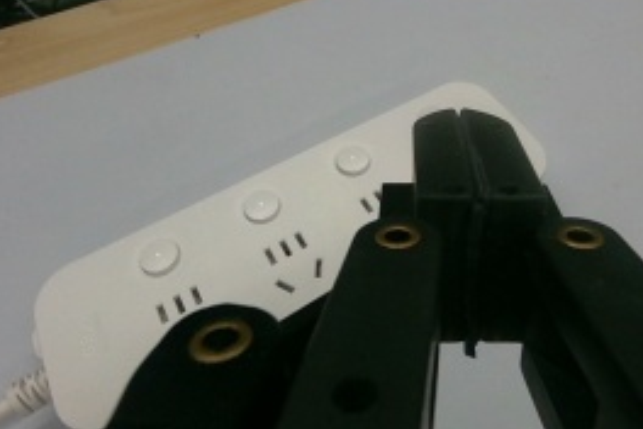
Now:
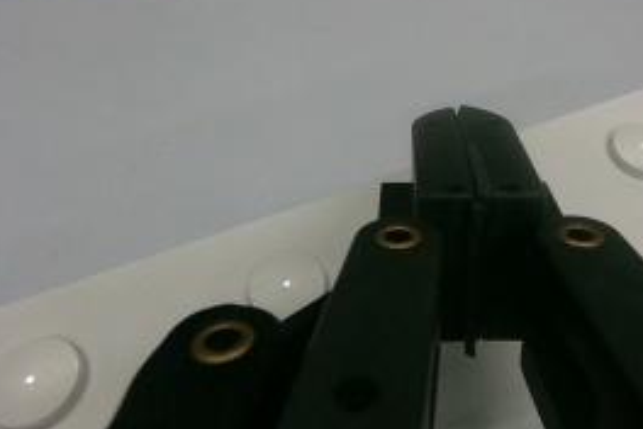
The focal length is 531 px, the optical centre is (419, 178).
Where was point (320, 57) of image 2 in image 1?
[270, 93]
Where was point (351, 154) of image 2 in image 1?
[295, 148]
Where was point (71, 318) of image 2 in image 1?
[167, 234]
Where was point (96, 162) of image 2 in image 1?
[149, 174]
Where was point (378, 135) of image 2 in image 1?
[309, 135]
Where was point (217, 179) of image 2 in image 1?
[220, 173]
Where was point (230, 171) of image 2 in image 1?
[226, 168]
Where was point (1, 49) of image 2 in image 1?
[76, 118]
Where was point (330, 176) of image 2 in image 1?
[283, 162]
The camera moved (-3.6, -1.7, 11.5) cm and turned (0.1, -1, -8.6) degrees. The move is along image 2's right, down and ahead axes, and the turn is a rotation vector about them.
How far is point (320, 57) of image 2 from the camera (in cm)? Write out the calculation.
Match in image 1: (270, 93)
Lens distortion: small
Without the rotation = (270, 93) rotated by (-0.1, 1, 8.6) degrees = (294, 74)
Shift in x = 294 - 320 = -26 px
Pixels from centre = 294 - 419 = -125 px
Depth = (focal length * move right - pixels from centre * move ahead) / shift = (531 * (-3.6) - (-125) * 11.5) / (-26) = (-1911.6 - (-1437.5)) / (-26) = -474.1 / (-26) = 18.2 cm
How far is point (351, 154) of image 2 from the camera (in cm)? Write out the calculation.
Match in image 1: (295, 148)
Lens distortion: small
Without the rotation = (295, 148) rotated by (-0.1, 1, 8.6) degrees = (310, 132)
Shift in x = 310 - 351 = -41 px
Pixels from centre = 310 - 419 = -109 px
Depth = (focal length * move right - pixels from centre * move ahead) / shift = (531 * (-3.6) - (-109) * 11.5) / (-41) = (-1911.6 - (-1253.5)) / (-41) = -658.1 / (-41) = 16.1 cm
